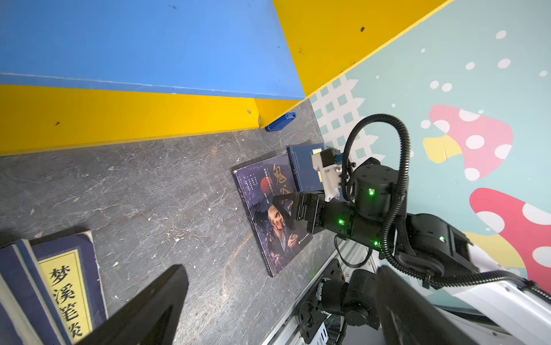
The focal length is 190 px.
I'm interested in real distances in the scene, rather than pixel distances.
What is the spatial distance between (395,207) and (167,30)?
327 millimetres

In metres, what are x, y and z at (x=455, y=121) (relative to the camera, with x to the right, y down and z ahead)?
(0.441, -0.106, 0.477)

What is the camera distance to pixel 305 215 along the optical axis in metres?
0.350

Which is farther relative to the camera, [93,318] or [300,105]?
[300,105]

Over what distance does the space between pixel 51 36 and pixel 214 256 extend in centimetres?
29.4

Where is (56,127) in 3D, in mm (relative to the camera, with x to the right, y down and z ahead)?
(-257, -43, 223)

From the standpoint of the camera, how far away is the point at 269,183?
1.434 feet

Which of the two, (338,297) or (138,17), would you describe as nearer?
(138,17)

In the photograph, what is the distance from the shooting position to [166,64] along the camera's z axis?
0.639 feet

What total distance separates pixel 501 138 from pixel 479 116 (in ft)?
0.206

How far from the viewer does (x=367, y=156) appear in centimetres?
63.3

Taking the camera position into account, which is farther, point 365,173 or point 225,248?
point 225,248

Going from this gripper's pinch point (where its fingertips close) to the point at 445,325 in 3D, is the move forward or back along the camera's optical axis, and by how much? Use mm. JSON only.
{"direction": "back", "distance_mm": 35}

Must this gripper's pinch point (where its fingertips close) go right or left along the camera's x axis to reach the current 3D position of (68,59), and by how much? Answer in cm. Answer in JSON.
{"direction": "left", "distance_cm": 15.6}

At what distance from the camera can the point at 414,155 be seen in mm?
546

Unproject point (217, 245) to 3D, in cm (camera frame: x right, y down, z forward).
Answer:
(-10.3, 12.4, 32.6)

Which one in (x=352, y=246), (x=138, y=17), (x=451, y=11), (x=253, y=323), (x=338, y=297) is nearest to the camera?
(x=138, y=17)

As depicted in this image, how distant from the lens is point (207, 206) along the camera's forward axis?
33.2 centimetres

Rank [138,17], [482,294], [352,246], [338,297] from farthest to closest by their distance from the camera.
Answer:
1. [352,246]
2. [338,297]
3. [482,294]
4. [138,17]

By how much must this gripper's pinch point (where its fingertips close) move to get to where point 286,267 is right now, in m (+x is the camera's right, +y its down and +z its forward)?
(0.019, 0.152, 0.320)

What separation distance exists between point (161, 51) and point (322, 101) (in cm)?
58.4

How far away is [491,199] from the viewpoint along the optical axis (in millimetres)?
463

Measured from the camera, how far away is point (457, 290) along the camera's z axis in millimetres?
246

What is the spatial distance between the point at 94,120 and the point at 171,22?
0.156 m

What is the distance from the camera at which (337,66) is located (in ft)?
1.050

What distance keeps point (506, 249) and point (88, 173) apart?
83.7 centimetres

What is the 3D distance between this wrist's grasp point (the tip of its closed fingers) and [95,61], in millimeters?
204
